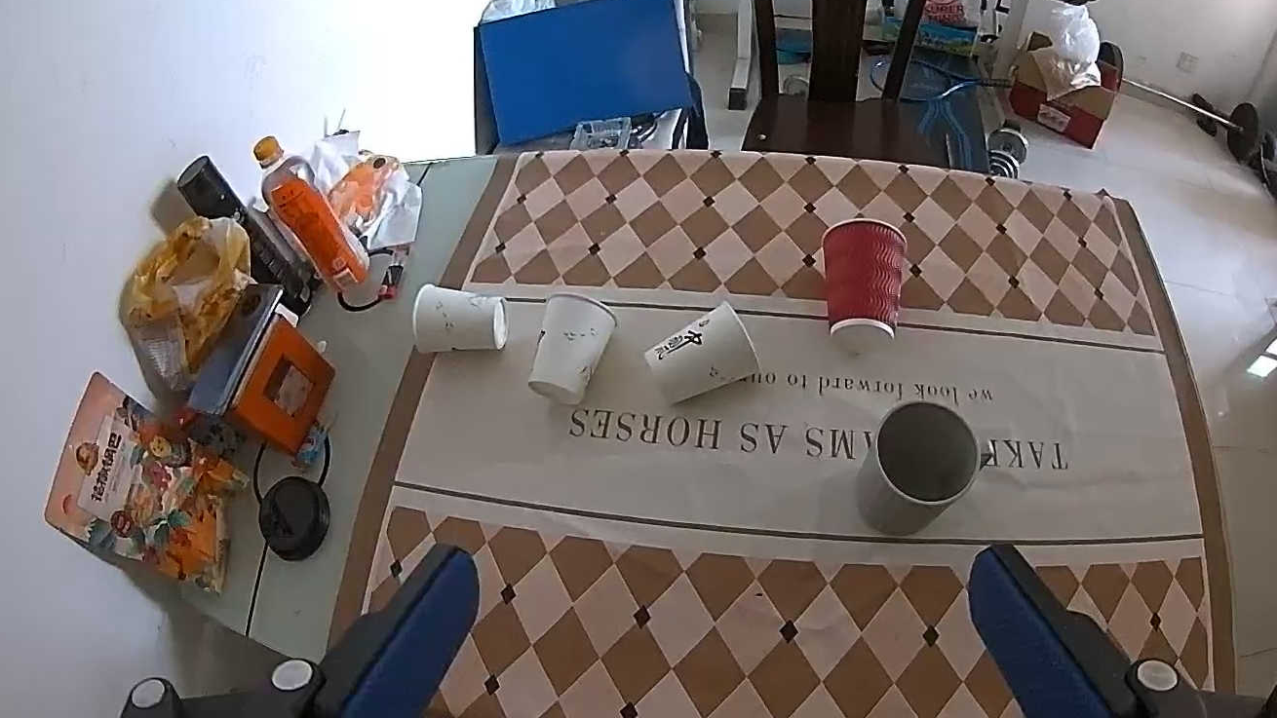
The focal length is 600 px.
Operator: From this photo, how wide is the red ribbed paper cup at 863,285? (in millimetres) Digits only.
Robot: 78
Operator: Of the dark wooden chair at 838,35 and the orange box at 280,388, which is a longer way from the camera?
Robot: dark wooden chair
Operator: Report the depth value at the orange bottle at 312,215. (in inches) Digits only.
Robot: 21.9
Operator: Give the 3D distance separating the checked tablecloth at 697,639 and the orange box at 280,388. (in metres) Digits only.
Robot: 0.498
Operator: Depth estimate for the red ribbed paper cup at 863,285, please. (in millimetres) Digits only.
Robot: 553
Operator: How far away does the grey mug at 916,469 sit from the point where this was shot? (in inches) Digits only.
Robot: 19.4
